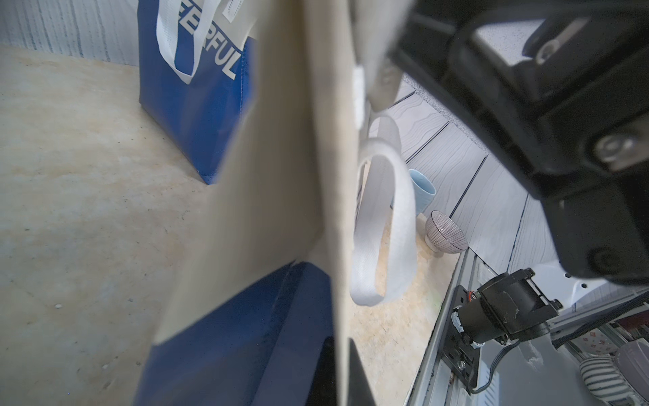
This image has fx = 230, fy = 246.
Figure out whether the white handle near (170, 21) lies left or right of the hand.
Left
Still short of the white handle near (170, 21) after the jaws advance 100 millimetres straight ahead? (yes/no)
Yes
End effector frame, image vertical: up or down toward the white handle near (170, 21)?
Up
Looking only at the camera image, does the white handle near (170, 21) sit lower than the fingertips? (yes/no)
No
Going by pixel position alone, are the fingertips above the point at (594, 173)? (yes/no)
No
